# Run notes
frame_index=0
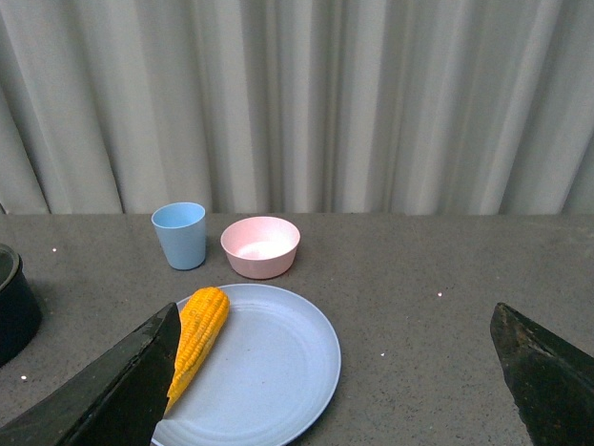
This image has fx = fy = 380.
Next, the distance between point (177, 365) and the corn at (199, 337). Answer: I get 40 mm.
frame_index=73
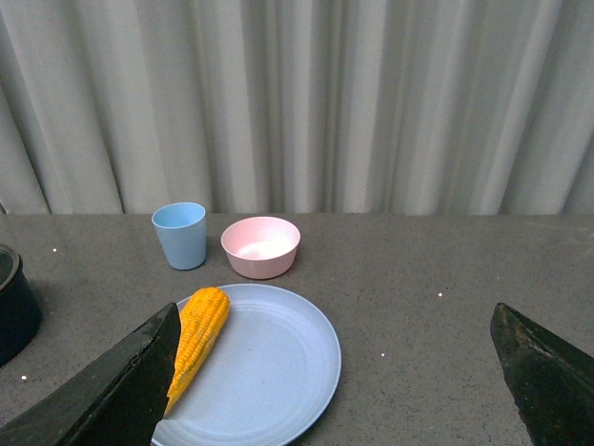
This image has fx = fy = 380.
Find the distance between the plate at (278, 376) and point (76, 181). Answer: About 540 mm.
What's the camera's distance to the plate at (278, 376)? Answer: 402 mm.
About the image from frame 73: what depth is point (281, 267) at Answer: 552 mm from the camera.
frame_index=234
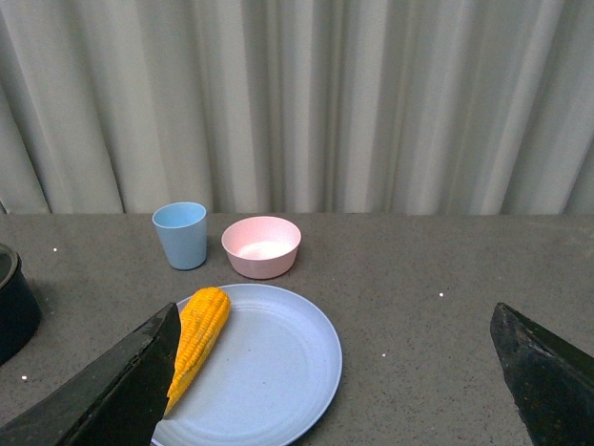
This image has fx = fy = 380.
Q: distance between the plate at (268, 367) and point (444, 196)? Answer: 496 mm or so.
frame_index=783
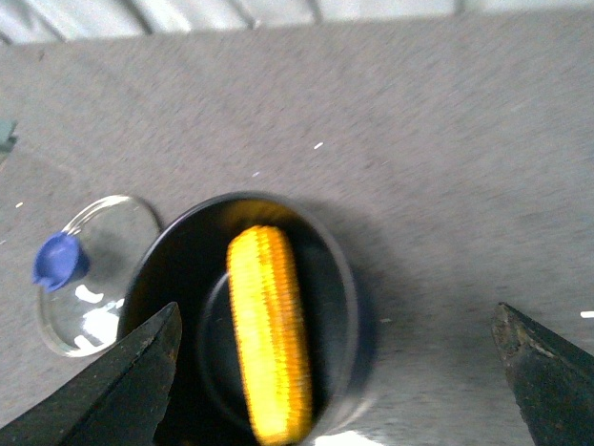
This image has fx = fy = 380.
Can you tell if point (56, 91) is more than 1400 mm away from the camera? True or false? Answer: False
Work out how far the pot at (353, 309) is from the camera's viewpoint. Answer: Estimated at 205 mm.
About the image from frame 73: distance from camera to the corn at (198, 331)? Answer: Around 407 mm.
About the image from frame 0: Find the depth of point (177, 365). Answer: 371 mm or so.
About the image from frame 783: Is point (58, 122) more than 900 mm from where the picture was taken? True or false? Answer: False
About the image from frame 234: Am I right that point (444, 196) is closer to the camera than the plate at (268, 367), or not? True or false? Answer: False
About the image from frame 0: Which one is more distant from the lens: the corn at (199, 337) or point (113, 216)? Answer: point (113, 216)
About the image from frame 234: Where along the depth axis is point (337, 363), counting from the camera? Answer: Roughly 393 mm from the viewpoint.
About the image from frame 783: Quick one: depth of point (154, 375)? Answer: Around 85 mm.
